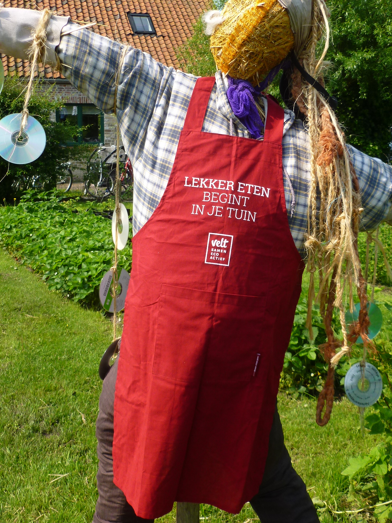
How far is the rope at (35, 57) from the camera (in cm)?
142.5
